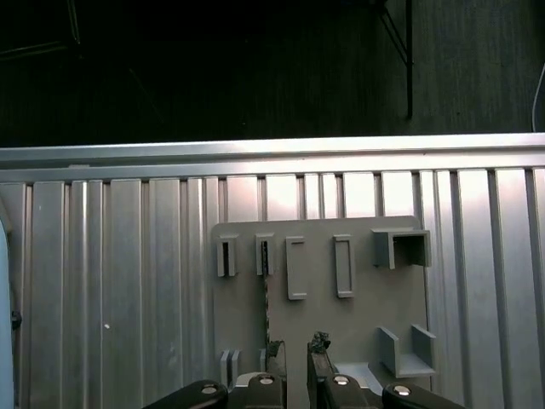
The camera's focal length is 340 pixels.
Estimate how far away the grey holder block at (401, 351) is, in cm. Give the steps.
Physical size ≈ 5.0 cm
Endpoints: (379, 353), (434, 349)
Size in pixels = √((434 − 379)² + (353 − 349)²) = 55 px
Distance from the camera = focal length × physical size / size in pixels = 340 × 5.0 / 55 = 30.9 cm
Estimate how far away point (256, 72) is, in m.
1.197
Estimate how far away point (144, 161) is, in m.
0.349
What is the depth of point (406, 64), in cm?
109.8
